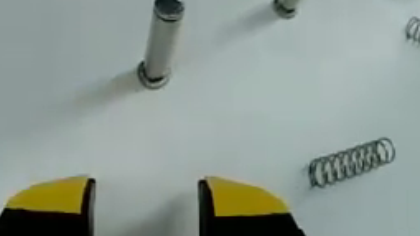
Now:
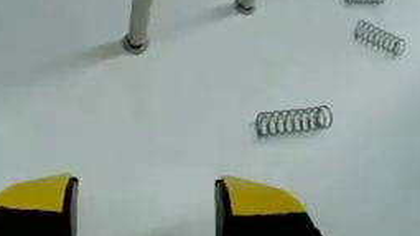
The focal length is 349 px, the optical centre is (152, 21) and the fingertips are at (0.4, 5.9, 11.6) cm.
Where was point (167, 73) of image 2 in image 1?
[197, 102]
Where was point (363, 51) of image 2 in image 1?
[414, 54]
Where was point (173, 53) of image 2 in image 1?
[204, 75]
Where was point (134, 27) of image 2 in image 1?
[152, 58]
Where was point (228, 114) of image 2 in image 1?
[271, 148]
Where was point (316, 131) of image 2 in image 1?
[377, 169]
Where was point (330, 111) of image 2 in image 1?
[391, 144]
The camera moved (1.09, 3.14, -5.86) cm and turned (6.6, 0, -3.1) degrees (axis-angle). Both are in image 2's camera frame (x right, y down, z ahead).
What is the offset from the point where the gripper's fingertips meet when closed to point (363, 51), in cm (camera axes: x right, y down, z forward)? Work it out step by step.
Same point in image 1: (414, 54)
Lens distortion: too large to triangulate
Estimated depth ≈ 25.7 cm
Right of the camera ≈ 17.9 cm
Down from the camera ≈ 2.6 cm
From the fingertips = (right, down, depth) − fingertips = (17.9, 2.6, 25.7) − (0.4, 5.9, 11.6) = (17.5, -3.3, 14.1) cm
Between the fingers? no
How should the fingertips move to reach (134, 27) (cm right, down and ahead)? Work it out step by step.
Same point in image 1: (152, 58)
Lens distortion: small
With the camera's turn undone = (152, 58) rotated by (-6.6, 0, 3.1) degrees = (149, 99)
Disparity in y = 99 − 27 = 72 px
Pixels from centre = 99 − 21 = 78 px
Depth = (focal length × move down − pixels from centre × move ahead) / disparity = (349 × 3.14 − 78 × (-5.86)) / 72 = (1095.86 − (-457.08)) / 72 = 1552.94 / 72 = 21.6 cm
Right of the camera = (x − centre x) × depth / focal length = (134 − 152) × 21.6 / 349 = -1.1 cm
Down from the camera = (y − centre y) × depth / focal length = (27 − 21) × 21.6 / 349 = 0.4 cm
From the fingertips = (right, down, depth) − fingertips = (-1.1, 0.4, 21.6) − (0.4, 5.9, 11.6) = (-1.5, -5.5, 10.0) cm
Between the fingers? no
